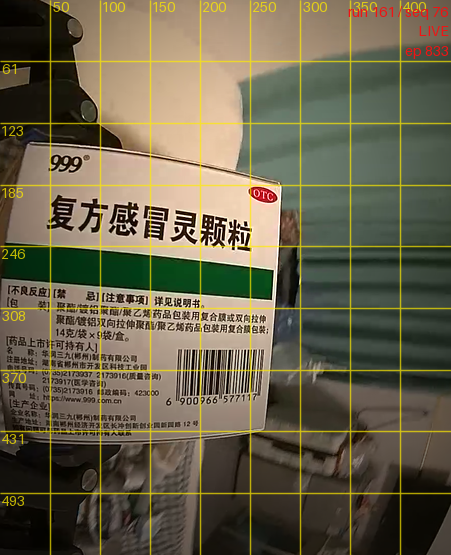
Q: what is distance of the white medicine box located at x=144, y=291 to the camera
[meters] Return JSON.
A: {"value_m": 0.081}
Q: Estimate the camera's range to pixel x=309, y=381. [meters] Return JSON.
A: {"value_m": 1.523}
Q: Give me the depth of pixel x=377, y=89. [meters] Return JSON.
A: {"value_m": 0.613}
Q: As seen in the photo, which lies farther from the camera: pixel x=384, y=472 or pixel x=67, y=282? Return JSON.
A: {"value": "pixel x=384, y=472"}
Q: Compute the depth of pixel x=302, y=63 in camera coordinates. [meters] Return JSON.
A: {"value_m": 0.614}
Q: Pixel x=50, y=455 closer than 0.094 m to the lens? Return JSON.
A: {"value": true}
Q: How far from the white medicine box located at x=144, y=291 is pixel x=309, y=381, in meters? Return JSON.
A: {"value_m": 1.604}
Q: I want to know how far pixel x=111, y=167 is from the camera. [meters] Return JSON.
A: {"value_m": 0.078}
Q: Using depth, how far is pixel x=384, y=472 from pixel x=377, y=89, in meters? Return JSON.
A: {"value_m": 1.985}
